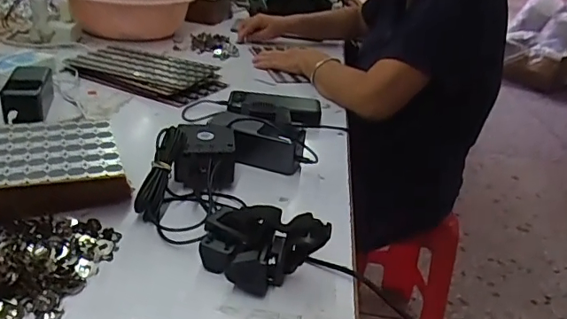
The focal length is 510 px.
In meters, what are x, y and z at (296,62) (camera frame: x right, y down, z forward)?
(0.027, -0.208, 1.096)

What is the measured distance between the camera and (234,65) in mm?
1120

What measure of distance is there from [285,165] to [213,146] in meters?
0.119

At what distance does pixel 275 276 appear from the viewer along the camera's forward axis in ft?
1.542

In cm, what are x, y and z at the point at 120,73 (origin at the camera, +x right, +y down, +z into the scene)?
(-30.8, -16.2, 95.4)

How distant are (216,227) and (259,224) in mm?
46

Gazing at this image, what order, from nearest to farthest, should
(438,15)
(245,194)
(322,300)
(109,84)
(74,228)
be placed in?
1. (322,300)
2. (74,228)
3. (245,194)
4. (438,15)
5. (109,84)

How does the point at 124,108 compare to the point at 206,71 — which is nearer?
the point at 124,108

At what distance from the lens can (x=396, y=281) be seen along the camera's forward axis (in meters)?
1.623

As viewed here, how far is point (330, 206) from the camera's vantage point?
70.0 cm

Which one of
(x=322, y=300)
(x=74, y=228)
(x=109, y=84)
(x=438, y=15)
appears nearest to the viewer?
(x=322, y=300)

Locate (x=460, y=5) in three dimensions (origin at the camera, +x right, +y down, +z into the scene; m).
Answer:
(0.280, -0.243, 0.811)

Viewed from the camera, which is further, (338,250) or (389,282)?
(389,282)

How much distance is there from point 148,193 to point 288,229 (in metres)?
0.181

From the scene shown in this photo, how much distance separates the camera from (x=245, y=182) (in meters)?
0.683

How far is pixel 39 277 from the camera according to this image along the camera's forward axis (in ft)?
1.437

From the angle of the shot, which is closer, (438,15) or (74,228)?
(74,228)

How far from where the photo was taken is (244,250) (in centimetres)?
46.5

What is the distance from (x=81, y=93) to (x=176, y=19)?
44.7 centimetres

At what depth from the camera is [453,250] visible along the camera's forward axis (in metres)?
1.209

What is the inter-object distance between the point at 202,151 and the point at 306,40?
85.4cm

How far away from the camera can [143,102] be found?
2.823ft

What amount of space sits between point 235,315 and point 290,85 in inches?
26.71
